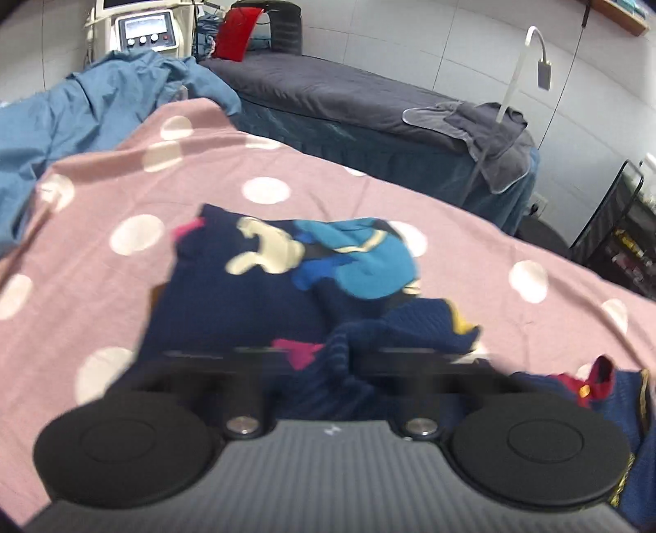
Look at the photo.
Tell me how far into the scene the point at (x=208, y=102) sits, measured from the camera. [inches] 20.2
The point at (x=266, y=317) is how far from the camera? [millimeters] 198
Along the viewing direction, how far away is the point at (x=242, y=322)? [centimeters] 18.8
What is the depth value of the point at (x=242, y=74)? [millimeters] 1038
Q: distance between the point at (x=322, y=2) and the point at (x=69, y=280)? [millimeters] 1924
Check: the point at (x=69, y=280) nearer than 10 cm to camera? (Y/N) N.
